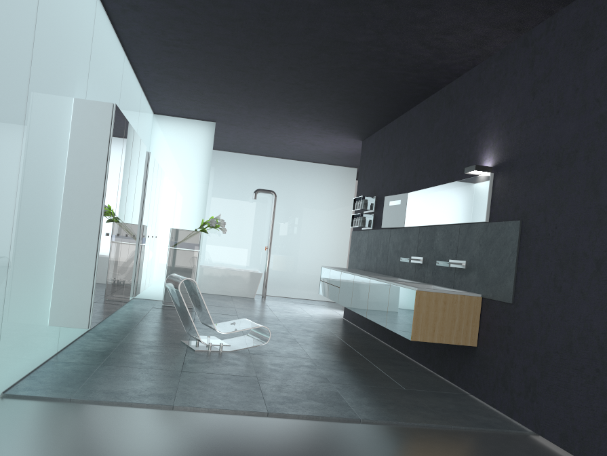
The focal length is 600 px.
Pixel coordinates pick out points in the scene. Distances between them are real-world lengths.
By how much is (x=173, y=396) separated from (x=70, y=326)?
1447mm

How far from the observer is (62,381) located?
16.8ft

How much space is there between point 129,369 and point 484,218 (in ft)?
13.2

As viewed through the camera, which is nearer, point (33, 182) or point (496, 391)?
point (33, 182)

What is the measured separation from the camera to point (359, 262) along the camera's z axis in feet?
38.8

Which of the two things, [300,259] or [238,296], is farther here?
[300,259]

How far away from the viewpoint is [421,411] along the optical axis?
5476 millimetres

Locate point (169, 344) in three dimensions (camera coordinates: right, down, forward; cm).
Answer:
(-167, 145, 744)

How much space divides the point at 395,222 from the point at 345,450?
5.78 meters

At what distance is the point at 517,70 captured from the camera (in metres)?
6.29

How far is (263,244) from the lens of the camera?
16.4m

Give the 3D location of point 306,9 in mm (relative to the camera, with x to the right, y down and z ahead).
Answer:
(27, -2222, 6171)

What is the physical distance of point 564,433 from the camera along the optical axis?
4.75m

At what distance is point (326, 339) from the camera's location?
30.7ft

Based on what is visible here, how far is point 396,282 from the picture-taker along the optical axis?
282 inches

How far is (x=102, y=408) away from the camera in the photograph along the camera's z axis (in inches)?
179

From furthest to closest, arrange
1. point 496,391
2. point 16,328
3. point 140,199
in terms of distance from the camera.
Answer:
point 140,199 → point 496,391 → point 16,328

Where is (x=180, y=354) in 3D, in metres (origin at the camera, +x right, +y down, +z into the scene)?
(-1.42, 1.46, 6.87)

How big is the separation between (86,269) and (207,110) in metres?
6.23

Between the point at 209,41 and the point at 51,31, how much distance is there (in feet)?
9.18

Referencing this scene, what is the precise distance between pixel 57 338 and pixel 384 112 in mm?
6385

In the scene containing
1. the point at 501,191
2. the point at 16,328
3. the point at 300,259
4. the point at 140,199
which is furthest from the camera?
the point at 300,259

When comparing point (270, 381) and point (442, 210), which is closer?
point (270, 381)
